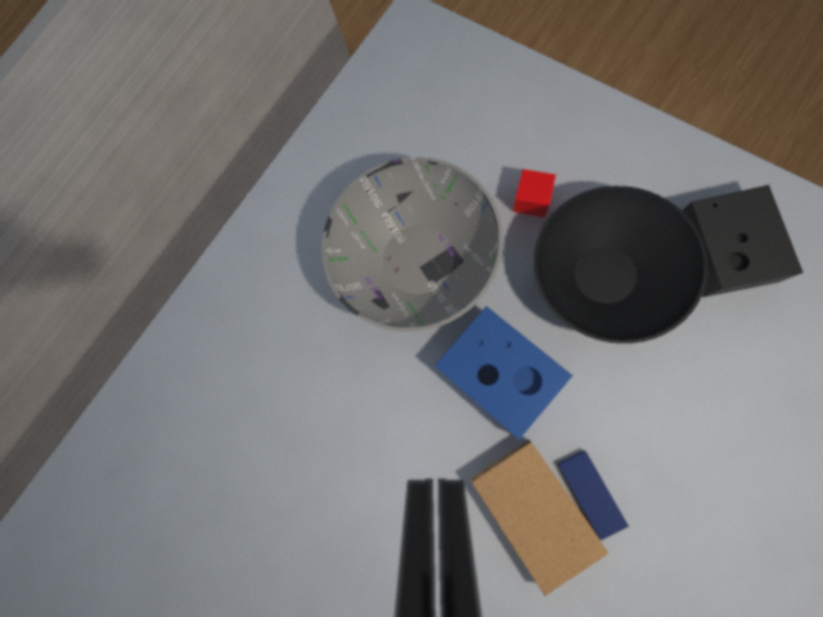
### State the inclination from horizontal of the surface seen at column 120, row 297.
90°.

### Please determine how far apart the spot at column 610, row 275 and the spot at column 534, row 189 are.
11.0 cm.

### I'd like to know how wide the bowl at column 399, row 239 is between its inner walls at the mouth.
16.0 cm.

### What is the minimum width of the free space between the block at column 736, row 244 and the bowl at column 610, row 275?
1.2 cm.

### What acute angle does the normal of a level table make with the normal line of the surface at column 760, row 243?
0°.

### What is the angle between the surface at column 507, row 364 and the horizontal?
0°.

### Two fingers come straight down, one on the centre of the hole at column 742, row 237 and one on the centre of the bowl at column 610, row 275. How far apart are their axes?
10.9 cm.

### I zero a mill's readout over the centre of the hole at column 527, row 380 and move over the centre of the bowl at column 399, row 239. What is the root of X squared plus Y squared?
16.0 cm.

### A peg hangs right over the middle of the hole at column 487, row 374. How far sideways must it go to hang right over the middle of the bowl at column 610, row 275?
14.9 cm.

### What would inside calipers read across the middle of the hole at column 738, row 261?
1.7 cm.

